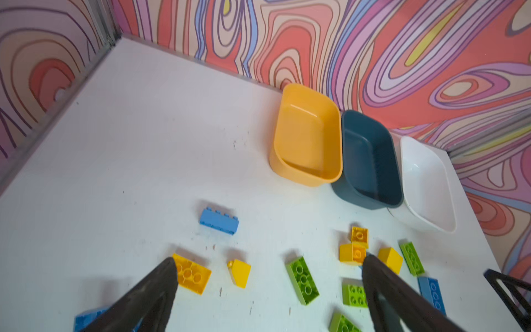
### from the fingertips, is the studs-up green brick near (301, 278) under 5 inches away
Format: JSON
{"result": false}

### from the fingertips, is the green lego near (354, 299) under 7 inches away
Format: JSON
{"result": false}

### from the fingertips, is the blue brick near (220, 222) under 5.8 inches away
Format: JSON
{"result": false}

